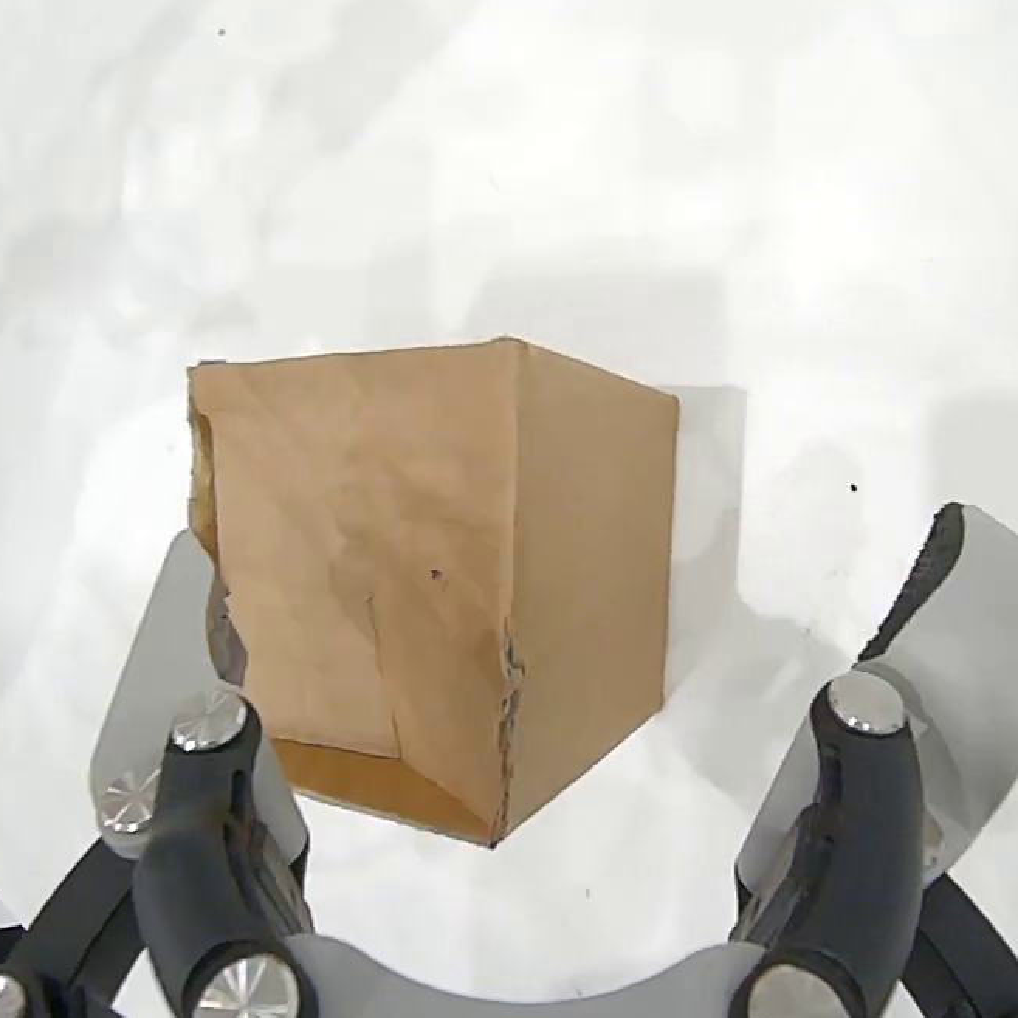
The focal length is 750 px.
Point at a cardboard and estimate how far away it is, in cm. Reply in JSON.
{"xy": [436, 538], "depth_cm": 12.2}
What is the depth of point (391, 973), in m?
0.06
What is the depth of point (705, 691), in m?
0.18
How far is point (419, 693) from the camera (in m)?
0.13
